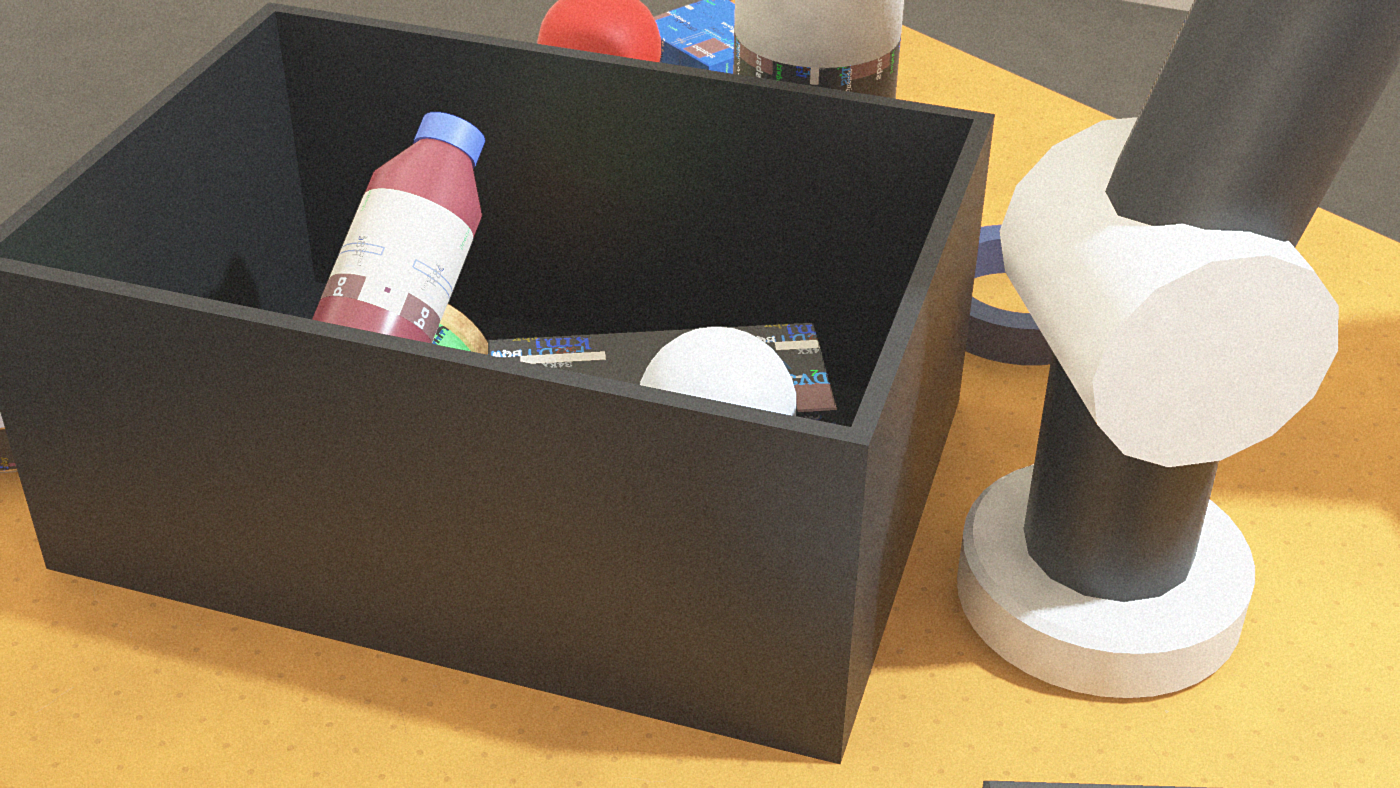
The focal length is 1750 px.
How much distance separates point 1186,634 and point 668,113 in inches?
13.76

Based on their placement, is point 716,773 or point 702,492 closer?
point 702,492

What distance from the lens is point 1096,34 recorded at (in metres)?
3.33

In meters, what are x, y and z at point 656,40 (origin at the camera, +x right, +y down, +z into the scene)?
(-0.029, -0.233, 1.152)

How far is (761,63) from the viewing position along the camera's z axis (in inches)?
35.46

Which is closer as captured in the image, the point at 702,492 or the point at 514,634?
the point at 702,492

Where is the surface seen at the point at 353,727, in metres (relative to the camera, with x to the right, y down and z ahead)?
(-0.146, 0.141, 0.739)

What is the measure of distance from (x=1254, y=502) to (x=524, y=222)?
0.40 m

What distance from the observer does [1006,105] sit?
1186 mm

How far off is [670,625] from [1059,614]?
0.558ft

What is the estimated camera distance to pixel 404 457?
69.8cm

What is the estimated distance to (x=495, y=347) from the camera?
80.3 cm

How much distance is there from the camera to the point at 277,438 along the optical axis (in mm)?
714

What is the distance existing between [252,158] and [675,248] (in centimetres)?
22.4

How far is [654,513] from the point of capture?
674mm

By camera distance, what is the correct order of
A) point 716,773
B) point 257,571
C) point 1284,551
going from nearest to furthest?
1. point 716,773
2. point 257,571
3. point 1284,551

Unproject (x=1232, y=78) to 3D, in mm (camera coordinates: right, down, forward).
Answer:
(189, -112, 620)

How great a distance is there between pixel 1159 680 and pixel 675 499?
235mm

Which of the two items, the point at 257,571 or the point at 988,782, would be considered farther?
the point at 257,571

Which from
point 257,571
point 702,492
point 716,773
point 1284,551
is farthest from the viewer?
point 1284,551

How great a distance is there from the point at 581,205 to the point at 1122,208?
33.4cm

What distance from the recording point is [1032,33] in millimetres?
3329

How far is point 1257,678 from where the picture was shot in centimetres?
76.7
